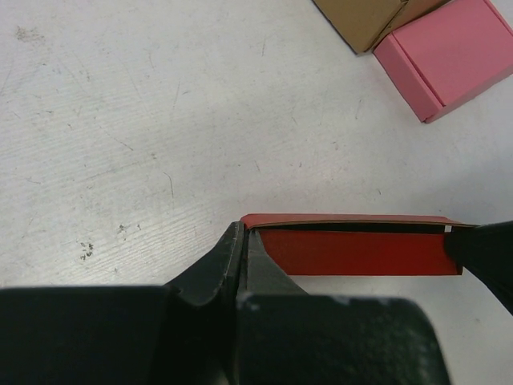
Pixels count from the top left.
Does the small pink box at 450,55 come after or before the image centre in a right-to-left scan?
Answer: before
Would cropping away the right half of this picture keep the part of the brown box at 362,22 in view?
Answer: no
